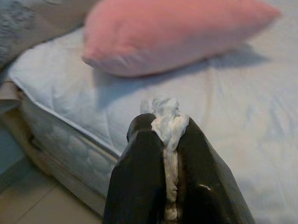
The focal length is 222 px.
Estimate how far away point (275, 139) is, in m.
0.367
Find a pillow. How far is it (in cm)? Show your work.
Position in the image: (176, 24)
Edges: (84, 41), (279, 10)
Size in pixels = sqrt((279 - 84)**2 + (41 - 10)**2) = 197 px
Physical size ~ 38.5 cm
Distance from the camera = focal length * physical size / size in pixels = 222 * 38.5 / 197 = 43.4 cm
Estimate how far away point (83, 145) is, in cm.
52.1
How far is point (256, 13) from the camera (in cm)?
44.1
